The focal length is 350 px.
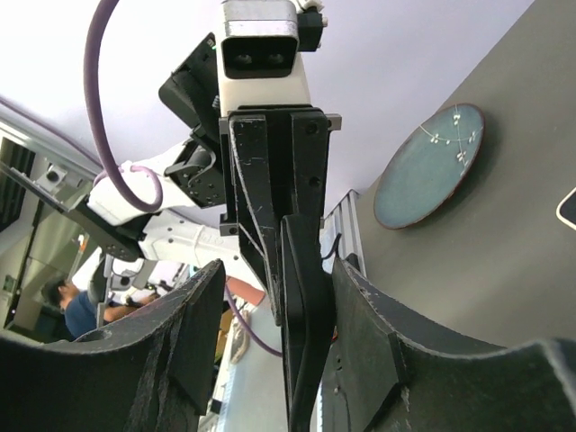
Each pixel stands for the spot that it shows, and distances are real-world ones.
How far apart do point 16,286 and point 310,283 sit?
508.0 centimetres

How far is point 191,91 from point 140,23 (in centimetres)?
45.0

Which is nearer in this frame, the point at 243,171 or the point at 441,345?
the point at 441,345

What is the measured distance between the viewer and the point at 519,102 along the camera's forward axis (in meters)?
0.44

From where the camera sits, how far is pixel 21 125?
2.466 feet

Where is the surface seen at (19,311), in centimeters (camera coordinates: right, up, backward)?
(-320.5, -110.9, -416.0)

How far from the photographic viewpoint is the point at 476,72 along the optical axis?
1.871 feet

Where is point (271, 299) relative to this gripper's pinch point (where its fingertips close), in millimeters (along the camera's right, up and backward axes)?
(-6, -27, -58)

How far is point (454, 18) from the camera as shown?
577 mm

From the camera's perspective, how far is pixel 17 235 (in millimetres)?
4009

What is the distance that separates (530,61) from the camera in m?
0.46

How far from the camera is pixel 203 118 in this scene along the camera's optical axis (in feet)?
0.93

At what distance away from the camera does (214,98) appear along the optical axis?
10.87 inches

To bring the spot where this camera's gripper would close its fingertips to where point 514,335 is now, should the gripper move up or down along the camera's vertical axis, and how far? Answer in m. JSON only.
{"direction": "down", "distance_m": 0.080}

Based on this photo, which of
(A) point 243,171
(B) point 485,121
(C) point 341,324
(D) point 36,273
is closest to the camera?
(C) point 341,324

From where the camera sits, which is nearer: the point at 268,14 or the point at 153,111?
the point at 268,14

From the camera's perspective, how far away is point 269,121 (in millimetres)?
214

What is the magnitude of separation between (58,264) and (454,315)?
474.1 centimetres

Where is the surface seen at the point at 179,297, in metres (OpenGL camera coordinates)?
(-0.031, -0.022, -0.101)

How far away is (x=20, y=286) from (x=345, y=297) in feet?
16.79

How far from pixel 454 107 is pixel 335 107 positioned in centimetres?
22.9

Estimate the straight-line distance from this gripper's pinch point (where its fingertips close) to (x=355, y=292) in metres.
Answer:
0.05

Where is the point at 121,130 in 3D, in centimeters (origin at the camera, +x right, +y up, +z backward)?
(-35.4, 19.0, -74.7)

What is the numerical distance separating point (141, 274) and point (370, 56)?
73.0 cm

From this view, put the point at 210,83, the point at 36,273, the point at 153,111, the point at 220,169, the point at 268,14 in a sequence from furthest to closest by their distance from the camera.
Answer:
the point at 36,273
the point at 153,111
the point at 220,169
the point at 210,83
the point at 268,14

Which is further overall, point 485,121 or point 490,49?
point 490,49

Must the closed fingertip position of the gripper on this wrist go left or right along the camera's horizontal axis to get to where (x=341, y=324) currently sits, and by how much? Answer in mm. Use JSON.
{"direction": "right", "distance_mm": 23}
